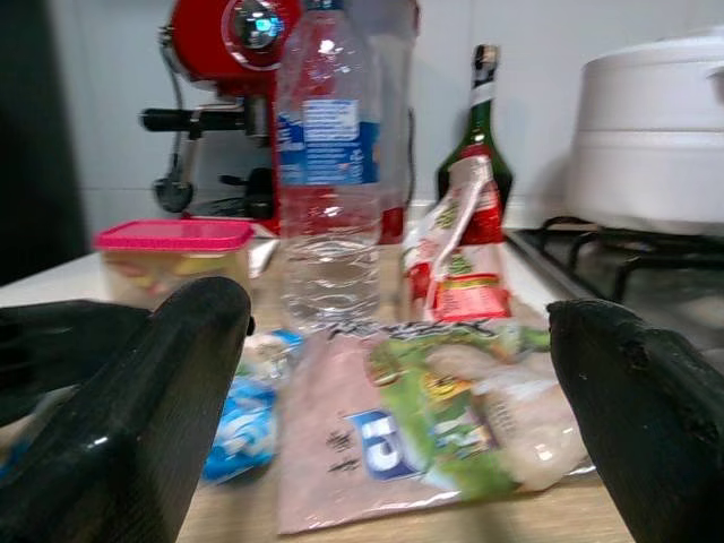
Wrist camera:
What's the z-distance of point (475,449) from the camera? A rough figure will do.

~0.15 meters

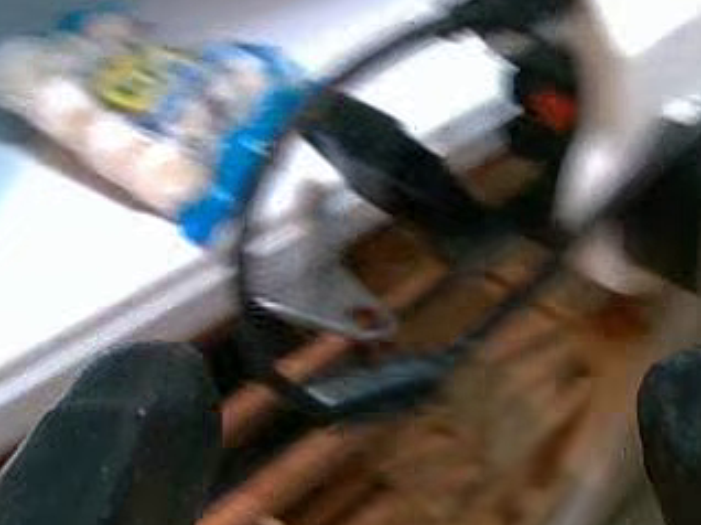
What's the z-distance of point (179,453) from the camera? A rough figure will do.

~0.08 meters

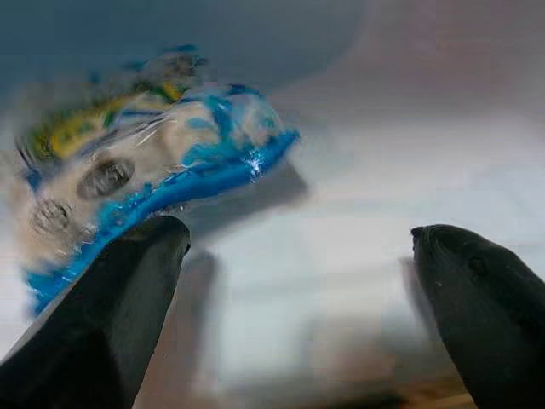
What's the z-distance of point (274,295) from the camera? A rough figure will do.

~0.10 meters

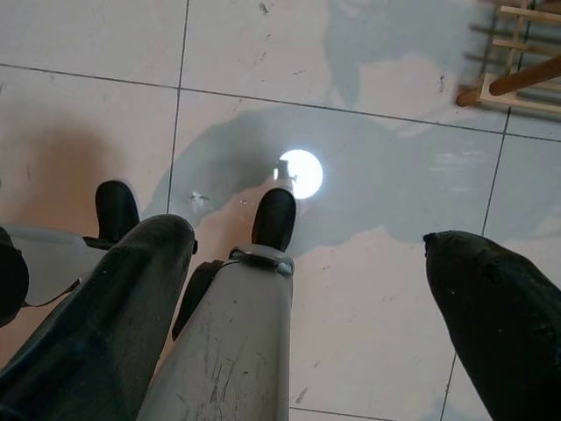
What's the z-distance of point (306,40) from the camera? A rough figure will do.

~0.60 meters

